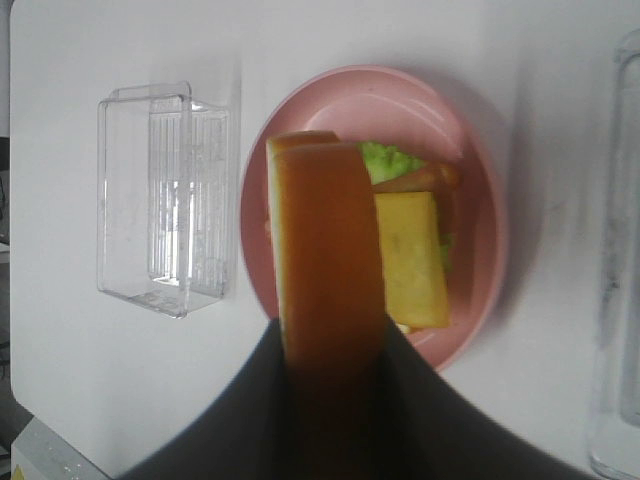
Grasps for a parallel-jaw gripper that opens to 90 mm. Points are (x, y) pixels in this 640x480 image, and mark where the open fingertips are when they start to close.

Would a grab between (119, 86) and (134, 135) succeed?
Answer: Yes

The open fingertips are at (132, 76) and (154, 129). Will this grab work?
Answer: Yes

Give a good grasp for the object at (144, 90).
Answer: [[138, 79], [152, 123]]

